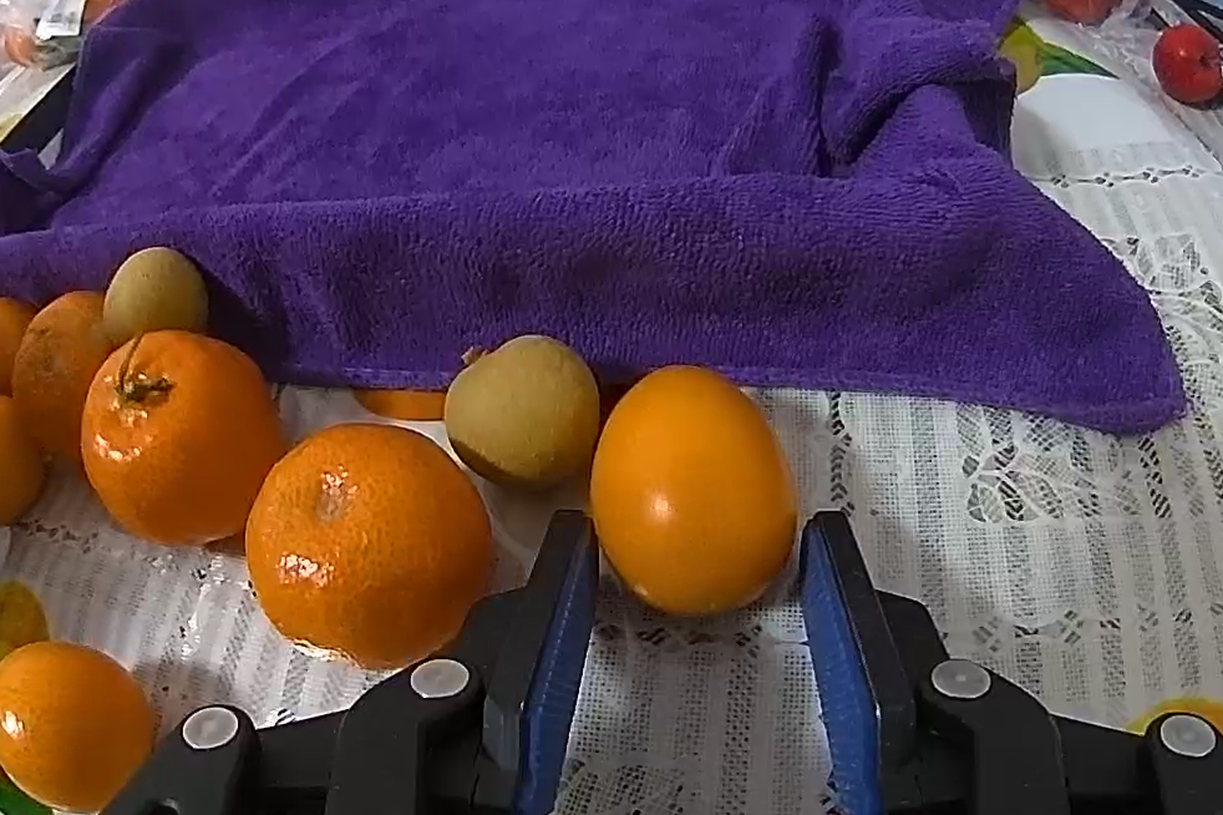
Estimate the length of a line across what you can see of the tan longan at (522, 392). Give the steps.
Actual size ≈ 2.6 cm
Endpoints: (522, 337), (522, 485)
Size in the image = 485 − 337 = 148 px
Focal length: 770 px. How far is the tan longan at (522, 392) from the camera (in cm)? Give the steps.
Depth = focal length × actual size ÷ size in the image = 770 × 2.6 ÷ 148 = 13.5 cm
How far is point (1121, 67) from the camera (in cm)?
22.1
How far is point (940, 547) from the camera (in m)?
0.12
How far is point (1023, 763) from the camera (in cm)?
6.1
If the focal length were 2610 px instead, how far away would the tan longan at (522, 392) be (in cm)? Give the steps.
Depth = focal length × actual size ÷ size in the image = 2610 × 2.6 ÷ 148 = 45.9 cm
